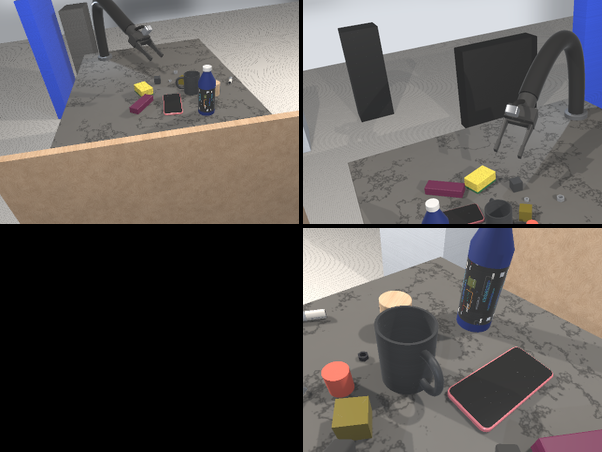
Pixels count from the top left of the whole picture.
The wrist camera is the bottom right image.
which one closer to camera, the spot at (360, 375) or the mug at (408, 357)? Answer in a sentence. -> The mug at (408, 357) is closer to the camera.
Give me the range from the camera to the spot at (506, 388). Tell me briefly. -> About 297mm.
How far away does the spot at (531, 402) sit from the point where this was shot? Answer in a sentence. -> It's 296mm away.
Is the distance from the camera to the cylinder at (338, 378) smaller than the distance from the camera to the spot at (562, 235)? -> Yep
